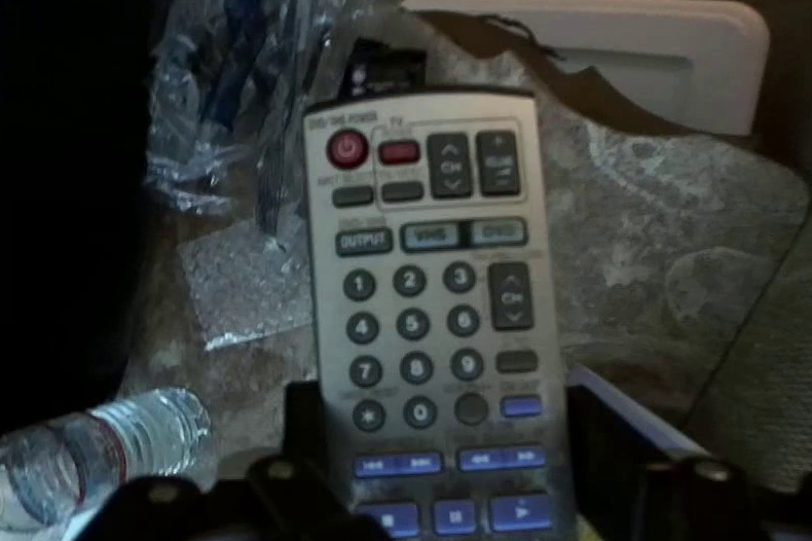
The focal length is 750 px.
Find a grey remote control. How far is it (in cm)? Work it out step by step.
Position in the image: (436, 304)
Edge pixels: (318, 354), (558, 334)
Span in the image = √((558 - 318)² + (354 - 334)²) = 241 px
Real span ≈ 4.8 cm
Distance = focal length × real span / span in the image = 750 × 4.8 / 241 = 14.9 cm
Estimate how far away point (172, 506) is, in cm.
11.3
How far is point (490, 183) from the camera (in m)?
0.153
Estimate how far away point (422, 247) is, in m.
0.153
